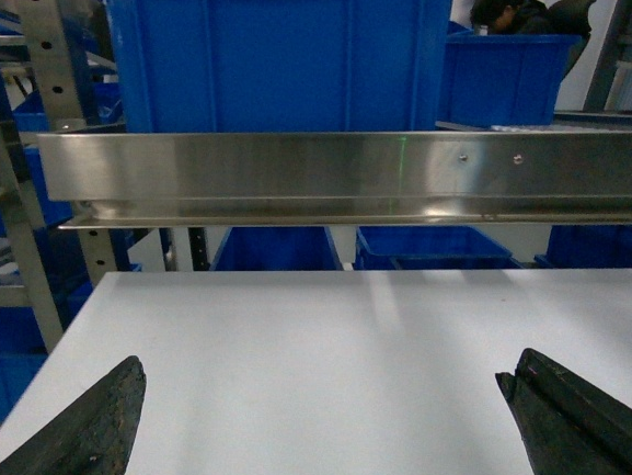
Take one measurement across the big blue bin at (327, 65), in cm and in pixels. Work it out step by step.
Real span ≈ 31.8 cm
Opposite edges: (118, 65), (441, 65)
Span in the image = 441 - 118 = 323 px
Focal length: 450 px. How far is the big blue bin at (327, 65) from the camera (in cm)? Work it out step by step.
Depth = focal length * real span / span in the image = 450 * 31.8 / 323 = 44.3 cm
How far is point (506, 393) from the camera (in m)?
0.10
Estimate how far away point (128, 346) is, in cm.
44.4
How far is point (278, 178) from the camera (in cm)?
46.2
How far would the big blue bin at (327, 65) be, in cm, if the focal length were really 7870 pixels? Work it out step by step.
Depth = focal length * real span / span in the image = 7870 * 31.8 / 323 = 774.8 cm
